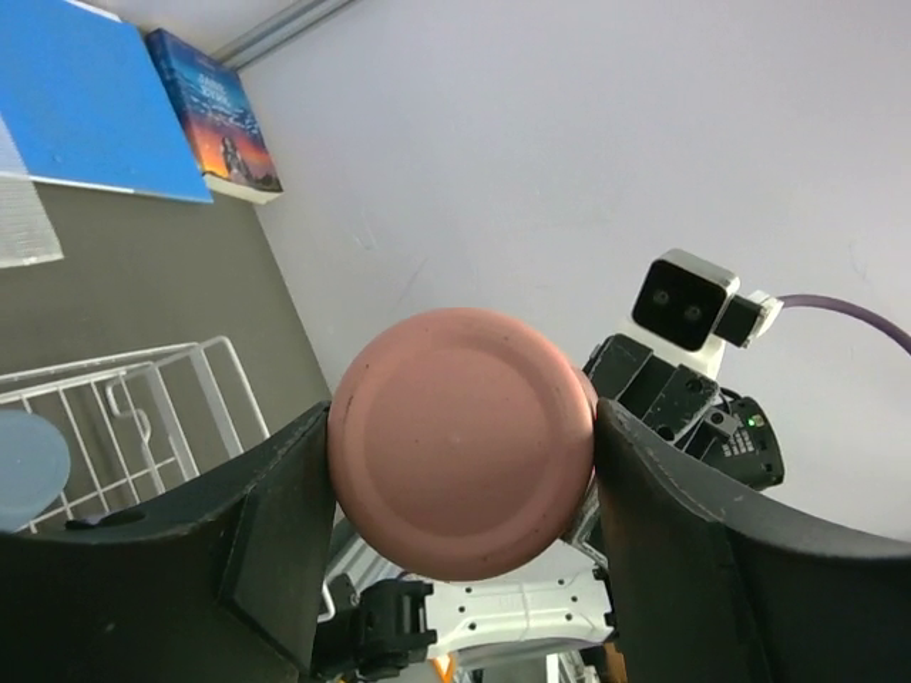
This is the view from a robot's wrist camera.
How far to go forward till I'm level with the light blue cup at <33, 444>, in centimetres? 5.5
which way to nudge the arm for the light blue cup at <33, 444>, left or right left
